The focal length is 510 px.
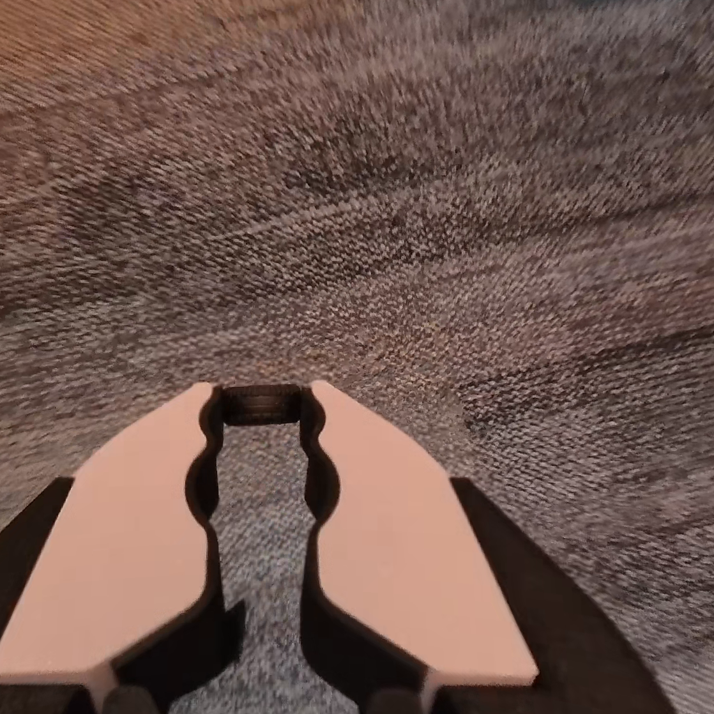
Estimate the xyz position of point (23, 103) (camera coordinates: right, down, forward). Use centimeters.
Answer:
(-33.2, -24.7, 49.0)

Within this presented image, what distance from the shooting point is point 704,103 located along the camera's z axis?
66.8 cm

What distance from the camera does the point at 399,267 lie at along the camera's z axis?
557 mm

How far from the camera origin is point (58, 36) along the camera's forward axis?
51.0 cm

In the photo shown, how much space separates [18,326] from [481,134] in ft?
1.666

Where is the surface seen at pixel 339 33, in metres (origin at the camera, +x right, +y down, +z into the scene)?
(-0.028, -0.325, 0.582)

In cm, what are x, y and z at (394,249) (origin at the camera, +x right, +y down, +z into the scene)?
(3.0, -10.3, 55.9)

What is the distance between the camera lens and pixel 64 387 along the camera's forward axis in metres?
0.454

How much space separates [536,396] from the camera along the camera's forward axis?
22.40 inches

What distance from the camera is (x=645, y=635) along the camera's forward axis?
21.82 inches

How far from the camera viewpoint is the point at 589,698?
0.203 feet

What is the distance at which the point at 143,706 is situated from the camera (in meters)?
0.050

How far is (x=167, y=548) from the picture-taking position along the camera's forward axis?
7.2 centimetres
